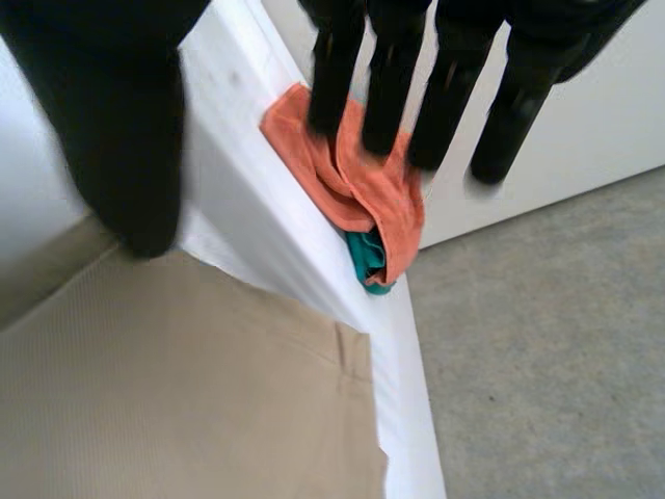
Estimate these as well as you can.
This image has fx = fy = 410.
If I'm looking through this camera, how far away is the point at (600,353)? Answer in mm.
Around 616 mm.

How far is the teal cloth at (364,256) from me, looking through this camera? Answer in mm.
Maybe 521 mm.

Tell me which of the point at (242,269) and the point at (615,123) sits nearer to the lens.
The point at (242,269) is closest.

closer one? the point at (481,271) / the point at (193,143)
It looks like the point at (193,143) is nearer.

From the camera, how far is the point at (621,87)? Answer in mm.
Roughly 664 mm from the viewpoint.

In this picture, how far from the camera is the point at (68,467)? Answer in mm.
It's roughly 141 mm from the lens.

